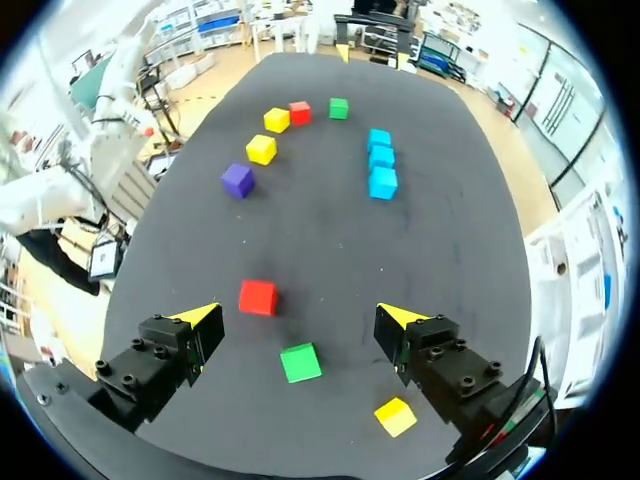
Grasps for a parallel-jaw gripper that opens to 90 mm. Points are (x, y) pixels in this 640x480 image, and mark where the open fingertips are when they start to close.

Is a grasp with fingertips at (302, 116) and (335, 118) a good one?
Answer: No

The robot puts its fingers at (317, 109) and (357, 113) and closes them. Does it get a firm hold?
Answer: Yes

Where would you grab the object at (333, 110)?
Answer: [[323, 110], [351, 113]]

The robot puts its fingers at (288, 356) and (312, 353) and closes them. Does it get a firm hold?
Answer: No

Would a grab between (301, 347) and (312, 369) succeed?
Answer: No

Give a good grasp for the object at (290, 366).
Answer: [[275, 366], [326, 353]]

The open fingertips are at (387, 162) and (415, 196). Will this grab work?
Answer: No

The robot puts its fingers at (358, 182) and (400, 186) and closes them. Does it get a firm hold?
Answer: Yes

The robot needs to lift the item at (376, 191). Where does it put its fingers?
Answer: [[362, 186], [398, 188]]

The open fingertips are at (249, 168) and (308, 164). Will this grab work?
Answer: No

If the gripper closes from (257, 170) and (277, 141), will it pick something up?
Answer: Yes

